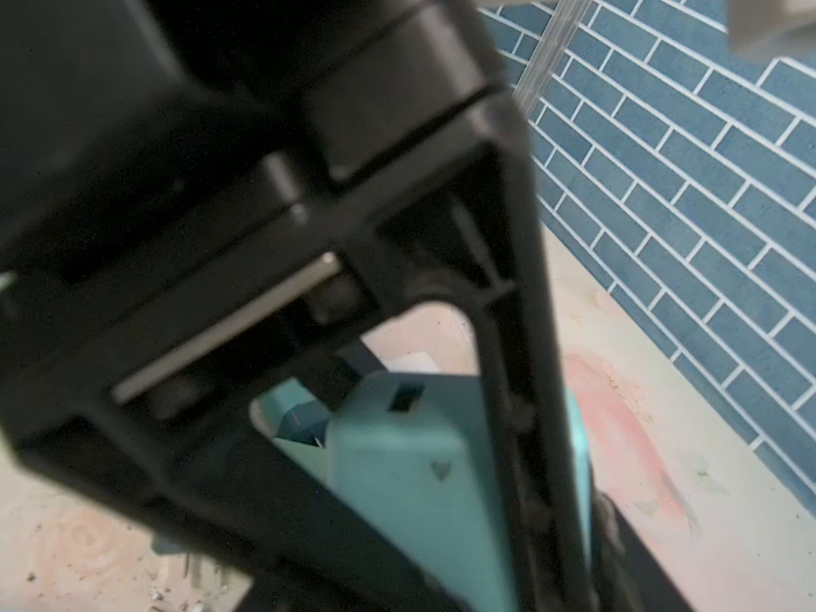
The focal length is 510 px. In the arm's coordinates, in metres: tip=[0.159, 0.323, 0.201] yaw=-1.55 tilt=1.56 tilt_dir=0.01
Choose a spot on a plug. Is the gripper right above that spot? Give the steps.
Plug: pixel (420, 487)
Spot straight below the gripper: below the image
Error right in the image ≈ -0.014 m
Error up in the image ≈ -0.012 m, after correcting for the viewing angle (in raw pixels, the point is above the landing spot)
Image right, in the arm's axes = (cos(yaw), sin(yaw)) = (cos(-1.55), sin(-1.55)) = (0.021, -1.000)
Image up, in the arm's axes = (-sin(yaw), cos(yaw)) = (1.000, 0.021)
Move = error right * image right + error up * image up = -0.014 * (0.021, -1.000) + (-0.012) * (1.000, 0.021) = (-0.012, 0.014) m
Goal = tip + move = (0.159, 0.323) + (-0.012, 0.014) = (0.147, 0.337) m
Length of the move = sqrt((-0.012)^2 + 0.014^2) = 0.018 m
Lined up (within 0.02 m)? 0.018 < 0.02, so yes
